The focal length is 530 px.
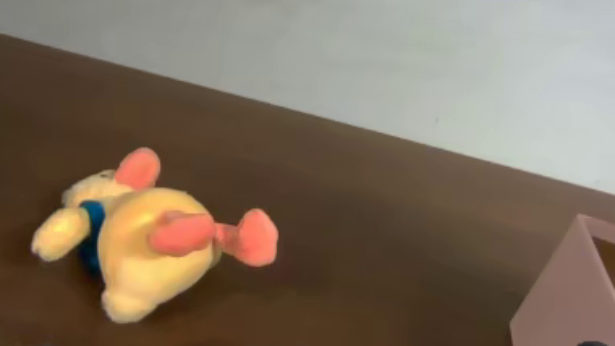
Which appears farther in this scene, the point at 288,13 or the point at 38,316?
the point at 288,13

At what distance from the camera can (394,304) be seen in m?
0.367

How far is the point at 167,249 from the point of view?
255 millimetres

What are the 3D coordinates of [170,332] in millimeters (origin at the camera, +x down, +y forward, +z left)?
(91, 301, 78)

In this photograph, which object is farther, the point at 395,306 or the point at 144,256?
the point at 395,306

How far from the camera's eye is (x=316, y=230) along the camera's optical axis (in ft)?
1.387

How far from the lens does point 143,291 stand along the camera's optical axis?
11.15 inches

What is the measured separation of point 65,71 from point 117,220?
1.084ft

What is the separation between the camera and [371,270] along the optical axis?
39.4 cm

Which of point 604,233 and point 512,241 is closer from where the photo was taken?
point 604,233

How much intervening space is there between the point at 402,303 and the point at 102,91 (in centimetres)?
36.6

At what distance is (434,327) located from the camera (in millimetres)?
357

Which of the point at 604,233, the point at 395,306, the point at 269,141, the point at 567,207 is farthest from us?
the point at 567,207

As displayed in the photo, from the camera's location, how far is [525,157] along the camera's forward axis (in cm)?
62.7

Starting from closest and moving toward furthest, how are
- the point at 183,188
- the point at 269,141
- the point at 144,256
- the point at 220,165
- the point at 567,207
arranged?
the point at 144,256
the point at 183,188
the point at 220,165
the point at 269,141
the point at 567,207

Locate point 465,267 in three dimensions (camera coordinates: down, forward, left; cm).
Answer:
(7.8, 42.7, -13.0)

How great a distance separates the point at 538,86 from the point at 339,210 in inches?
11.66

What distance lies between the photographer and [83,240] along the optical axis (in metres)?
0.307

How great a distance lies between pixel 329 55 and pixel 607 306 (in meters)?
0.402

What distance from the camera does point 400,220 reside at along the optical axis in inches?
18.30

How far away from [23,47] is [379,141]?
1.325ft

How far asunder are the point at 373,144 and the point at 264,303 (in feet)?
0.953

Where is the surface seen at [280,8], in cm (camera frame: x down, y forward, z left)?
(-17.4, 56.4, 2.8)
